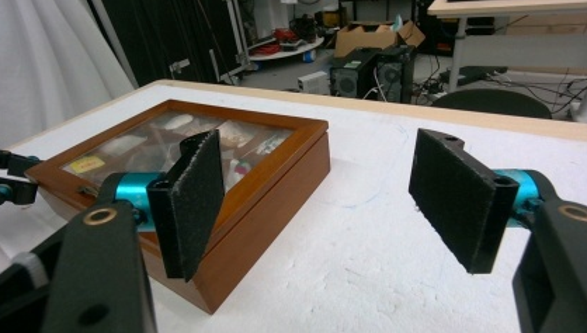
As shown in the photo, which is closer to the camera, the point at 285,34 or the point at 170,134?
the point at 170,134

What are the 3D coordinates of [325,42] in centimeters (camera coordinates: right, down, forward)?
(33.3, -129.7, 319.8)

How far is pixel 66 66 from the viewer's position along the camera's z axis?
1.539m

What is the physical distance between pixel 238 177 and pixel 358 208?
118 mm

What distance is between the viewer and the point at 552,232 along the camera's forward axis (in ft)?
0.202

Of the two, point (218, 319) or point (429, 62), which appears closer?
point (218, 319)

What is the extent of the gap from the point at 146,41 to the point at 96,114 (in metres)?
1.433

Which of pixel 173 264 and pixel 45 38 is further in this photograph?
pixel 45 38

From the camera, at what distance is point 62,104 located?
1.548 meters

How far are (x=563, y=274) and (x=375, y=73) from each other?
1778mm

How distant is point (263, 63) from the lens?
302.7 cm

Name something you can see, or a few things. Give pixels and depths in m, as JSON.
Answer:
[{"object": "box", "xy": [263, 173], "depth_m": 0.255}]

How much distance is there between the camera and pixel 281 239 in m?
0.274

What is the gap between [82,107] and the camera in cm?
164.1

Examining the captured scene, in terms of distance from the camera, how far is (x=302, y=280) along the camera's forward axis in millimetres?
238

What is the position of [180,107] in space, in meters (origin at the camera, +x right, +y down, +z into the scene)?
(-0.155, -0.081, 0.417)

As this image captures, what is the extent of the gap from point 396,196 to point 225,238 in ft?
0.569

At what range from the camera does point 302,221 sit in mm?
290
